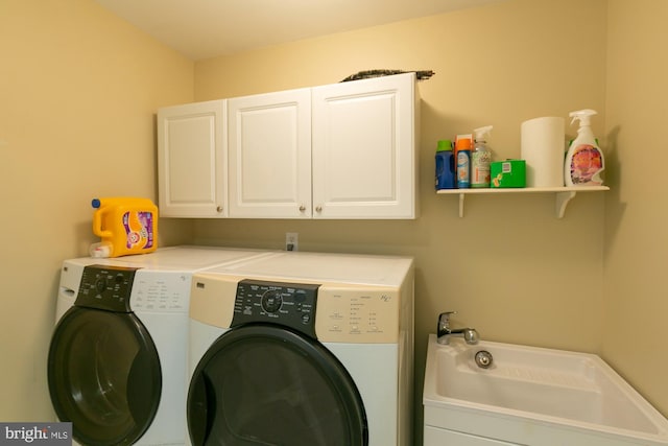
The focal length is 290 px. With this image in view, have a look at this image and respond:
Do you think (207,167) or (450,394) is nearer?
(450,394)

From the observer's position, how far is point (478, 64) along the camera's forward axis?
5.16 feet

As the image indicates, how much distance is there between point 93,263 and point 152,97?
3.75ft

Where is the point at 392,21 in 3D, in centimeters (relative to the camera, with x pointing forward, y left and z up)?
(170, -34, 116)

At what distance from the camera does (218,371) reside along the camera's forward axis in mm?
1047

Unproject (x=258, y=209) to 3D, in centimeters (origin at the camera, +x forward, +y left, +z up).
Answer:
(168, 43, 8)

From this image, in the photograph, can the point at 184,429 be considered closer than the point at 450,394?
Yes

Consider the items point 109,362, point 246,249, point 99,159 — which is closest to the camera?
point 109,362

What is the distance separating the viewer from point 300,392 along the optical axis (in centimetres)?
98

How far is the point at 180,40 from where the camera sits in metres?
1.92

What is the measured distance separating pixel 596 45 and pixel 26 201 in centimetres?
272

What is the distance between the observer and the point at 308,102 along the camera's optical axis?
1553 mm

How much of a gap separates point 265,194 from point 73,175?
0.95 m

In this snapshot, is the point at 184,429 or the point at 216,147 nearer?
the point at 184,429

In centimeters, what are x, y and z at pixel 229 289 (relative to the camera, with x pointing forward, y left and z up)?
(104, 37, -24)

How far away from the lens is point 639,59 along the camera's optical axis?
1146 mm

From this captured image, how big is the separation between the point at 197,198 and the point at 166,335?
0.90 metres

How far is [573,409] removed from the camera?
1283 mm

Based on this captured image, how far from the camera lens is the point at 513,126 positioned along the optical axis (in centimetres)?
152

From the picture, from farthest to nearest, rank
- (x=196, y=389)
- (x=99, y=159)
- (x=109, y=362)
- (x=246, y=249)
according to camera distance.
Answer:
(x=246, y=249) > (x=99, y=159) > (x=109, y=362) > (x=196, y=389)

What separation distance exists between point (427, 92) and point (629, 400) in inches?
63.2

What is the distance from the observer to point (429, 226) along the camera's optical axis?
5.51 ft

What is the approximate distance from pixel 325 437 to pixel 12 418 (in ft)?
4.62
